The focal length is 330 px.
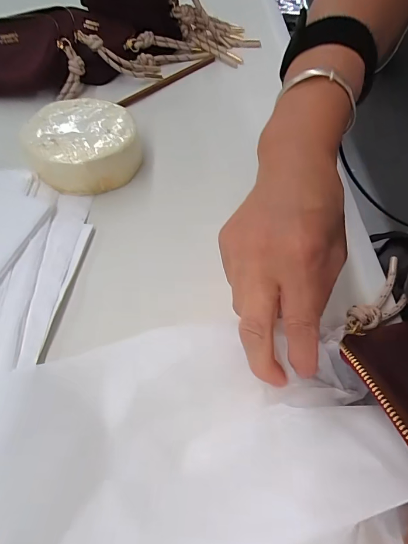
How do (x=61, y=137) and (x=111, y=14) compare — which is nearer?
(x=61, y=137)

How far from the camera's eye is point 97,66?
378 mm

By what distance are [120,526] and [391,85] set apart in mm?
487

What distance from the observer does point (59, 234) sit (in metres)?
0.264

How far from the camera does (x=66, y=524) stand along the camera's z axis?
0.145 m

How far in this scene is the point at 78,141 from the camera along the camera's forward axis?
281 millimetres

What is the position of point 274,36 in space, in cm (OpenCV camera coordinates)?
(19.5, -65.1, 92.3)

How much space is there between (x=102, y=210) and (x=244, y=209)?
0.448 feet

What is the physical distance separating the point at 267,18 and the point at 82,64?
0.732 meters

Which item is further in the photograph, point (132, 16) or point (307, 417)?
point (132, 16)

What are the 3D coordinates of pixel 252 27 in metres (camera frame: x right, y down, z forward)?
(0.132, -0.659, 0.901)

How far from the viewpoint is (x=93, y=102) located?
1.016ft

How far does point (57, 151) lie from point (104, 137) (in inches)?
1.58

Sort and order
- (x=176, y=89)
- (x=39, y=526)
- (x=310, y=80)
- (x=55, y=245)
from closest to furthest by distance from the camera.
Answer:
(x=39, y=526), (x=310, y=80), (x=55, y=245), (x=176, y=89)

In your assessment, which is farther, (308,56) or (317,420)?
(308,56)

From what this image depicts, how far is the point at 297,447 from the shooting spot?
0.162 m

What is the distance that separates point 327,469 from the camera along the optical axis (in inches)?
5.93

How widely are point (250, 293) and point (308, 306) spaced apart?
0.032 m

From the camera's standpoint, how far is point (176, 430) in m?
0.180

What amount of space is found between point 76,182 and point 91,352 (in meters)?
0.147

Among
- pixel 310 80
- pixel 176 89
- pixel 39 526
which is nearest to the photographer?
pixel 39 526

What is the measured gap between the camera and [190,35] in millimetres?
431

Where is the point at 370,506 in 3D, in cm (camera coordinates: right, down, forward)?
(6.9, 9.8, 13.9)
